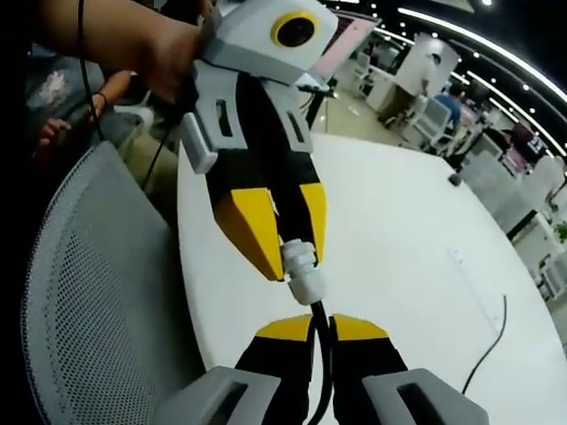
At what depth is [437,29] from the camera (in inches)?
124.23

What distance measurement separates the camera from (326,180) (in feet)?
1.68

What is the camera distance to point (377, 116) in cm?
349.3

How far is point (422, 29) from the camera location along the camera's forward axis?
355.3 cm

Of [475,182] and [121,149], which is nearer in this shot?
[121,149]

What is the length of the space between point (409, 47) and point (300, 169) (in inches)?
246.36

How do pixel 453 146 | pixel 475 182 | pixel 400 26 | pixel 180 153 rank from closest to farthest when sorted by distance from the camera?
pixel 180 153 < pixel 475 182 < pixel 453 146 < pixel 400 26

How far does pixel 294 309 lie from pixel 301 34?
30.1cm

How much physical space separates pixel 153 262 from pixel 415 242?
508 mm

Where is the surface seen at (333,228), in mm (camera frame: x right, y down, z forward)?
(92, 29, 416)

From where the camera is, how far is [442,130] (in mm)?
2212

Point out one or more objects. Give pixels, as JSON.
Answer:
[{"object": "mesh chair", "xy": [97, 294]}]

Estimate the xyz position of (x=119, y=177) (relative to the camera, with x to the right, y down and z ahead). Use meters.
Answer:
(-0.199, -0.039, 0.222)

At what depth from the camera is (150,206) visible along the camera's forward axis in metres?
0.29

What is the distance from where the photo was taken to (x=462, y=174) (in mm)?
971

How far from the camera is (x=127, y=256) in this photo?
21.4cm

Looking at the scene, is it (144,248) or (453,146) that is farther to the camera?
(453,146)

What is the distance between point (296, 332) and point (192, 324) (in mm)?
217
